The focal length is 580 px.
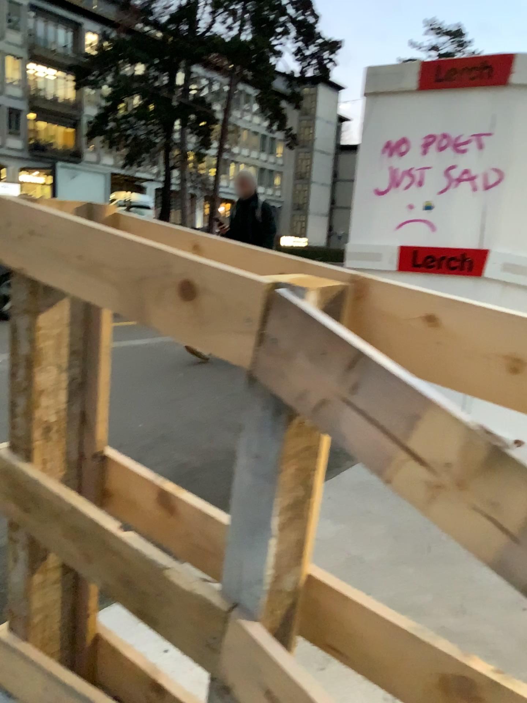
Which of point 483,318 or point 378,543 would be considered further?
point 378,543

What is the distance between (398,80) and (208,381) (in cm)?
225

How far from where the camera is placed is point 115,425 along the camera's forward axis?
338 cm

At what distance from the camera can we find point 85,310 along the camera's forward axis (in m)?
1.18

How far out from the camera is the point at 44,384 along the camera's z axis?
1.18 metres

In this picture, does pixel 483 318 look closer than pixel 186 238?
Yes

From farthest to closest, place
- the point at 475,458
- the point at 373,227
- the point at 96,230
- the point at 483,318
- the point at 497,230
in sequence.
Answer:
the point at 373,227 → the point at 497,230 → the point at 96,230 → the point at 483,318 → the point at 475,458

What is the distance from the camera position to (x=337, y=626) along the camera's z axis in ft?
3.25

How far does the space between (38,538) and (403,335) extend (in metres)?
0.79

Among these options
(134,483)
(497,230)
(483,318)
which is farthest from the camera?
(497,230)

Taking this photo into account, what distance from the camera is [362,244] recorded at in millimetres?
3582

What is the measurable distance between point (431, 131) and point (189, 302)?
286cm

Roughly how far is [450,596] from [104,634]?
112 cm

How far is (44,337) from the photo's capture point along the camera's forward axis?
1156 millimetres

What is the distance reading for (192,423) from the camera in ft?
11.1

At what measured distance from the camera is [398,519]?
2316 millimetres

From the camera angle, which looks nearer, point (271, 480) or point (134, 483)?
point (271, 480)

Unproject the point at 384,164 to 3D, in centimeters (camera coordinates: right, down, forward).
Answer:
(72, -106, 345)

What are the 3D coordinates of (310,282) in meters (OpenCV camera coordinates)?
(0.07, -0.08, 0.81)

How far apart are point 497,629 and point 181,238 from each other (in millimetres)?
1570

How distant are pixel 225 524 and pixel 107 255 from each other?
52 cm

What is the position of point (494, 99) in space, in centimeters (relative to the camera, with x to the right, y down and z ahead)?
(121, -128, 305)

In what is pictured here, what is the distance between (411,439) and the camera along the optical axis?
0.70 metres
